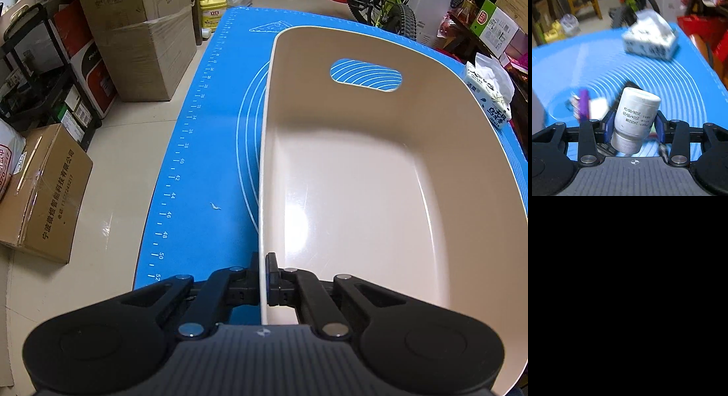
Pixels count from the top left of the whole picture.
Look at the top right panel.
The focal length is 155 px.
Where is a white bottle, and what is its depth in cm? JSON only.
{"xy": [635, 116], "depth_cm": 11.1}
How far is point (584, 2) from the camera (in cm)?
196.1
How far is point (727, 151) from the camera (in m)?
0.06
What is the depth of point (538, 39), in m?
1.12
